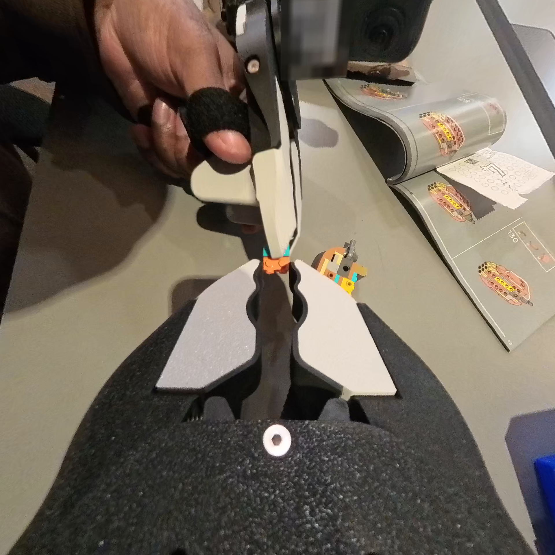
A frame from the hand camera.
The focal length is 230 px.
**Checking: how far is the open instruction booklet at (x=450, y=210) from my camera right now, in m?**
About 0.236 m from the camera.

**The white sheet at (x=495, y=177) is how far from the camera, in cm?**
It's roughly 23.9 cm from the lens.

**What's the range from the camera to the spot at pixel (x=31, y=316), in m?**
Looks like 0.162 m.

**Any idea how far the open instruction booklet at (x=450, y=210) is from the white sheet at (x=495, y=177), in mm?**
About 60 mm apart.

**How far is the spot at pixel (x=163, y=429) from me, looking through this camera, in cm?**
Maybe 5.5 cm.

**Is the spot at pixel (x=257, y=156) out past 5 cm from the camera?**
Yes

